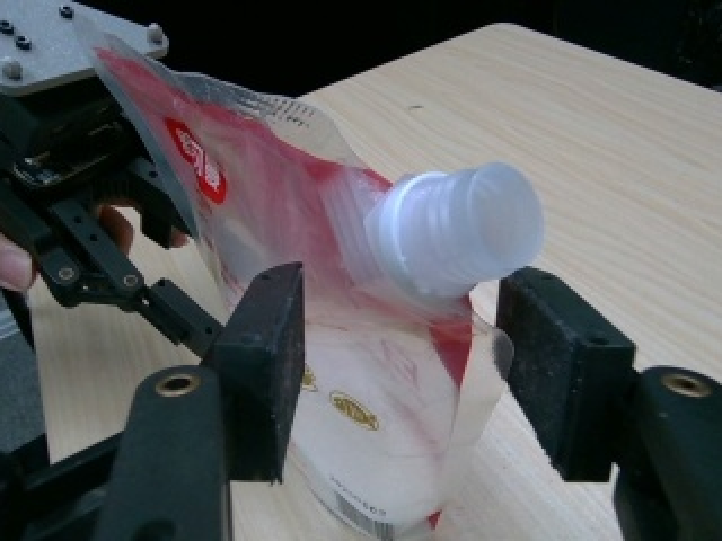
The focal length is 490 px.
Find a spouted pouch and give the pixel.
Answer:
[368,373]

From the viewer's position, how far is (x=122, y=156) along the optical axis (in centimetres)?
21.5

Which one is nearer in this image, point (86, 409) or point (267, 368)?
point (267, 368)

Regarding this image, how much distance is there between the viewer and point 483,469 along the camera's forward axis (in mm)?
237

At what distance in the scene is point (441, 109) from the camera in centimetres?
48.2

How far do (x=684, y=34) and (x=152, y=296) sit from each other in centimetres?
170.2

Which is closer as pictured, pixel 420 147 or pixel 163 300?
pixel 163 300

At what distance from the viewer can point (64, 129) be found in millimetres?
190

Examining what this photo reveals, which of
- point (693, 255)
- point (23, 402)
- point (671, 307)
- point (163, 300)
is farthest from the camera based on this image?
point (23, 402)

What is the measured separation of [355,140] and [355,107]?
0.220 feet

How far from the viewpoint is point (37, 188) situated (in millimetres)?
190

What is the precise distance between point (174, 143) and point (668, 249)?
0.313 meters

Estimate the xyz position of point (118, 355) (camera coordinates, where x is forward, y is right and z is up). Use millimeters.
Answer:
(316, -157, -55)

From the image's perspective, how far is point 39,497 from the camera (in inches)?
2.37

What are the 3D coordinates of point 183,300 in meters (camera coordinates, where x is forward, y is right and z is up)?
(0.192, -0.069, -0.012)

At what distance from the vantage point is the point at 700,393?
66 mm

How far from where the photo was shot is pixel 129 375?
303 millimetres

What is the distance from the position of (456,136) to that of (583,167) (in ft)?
0.369
